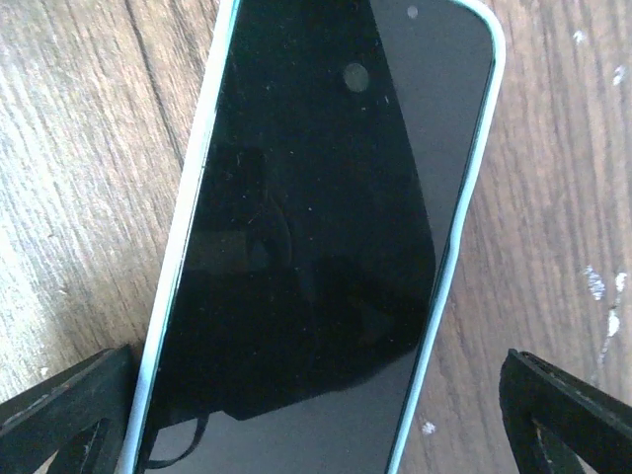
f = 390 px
The camera sees the surface at column 438, row 399 at a depth of 13.0 cm.
The camera sees the surface at column 299, row 439 at a depth of 11.1 cm.
The camera sees the surface at column 251, row 322 at a depth of 10.2 cm.
The camera sees the surface at column 56, row 99 at a depth of 8.9 cm.
The camera sees the surface at column 112, row 311 at a depth of 9.7 cm.
The camera sees the surface at column 142, row 446 at a depth of 9.8 cm.
The distance from the camera to the surface at column 462, row 277 comes out to 12.8 cm.
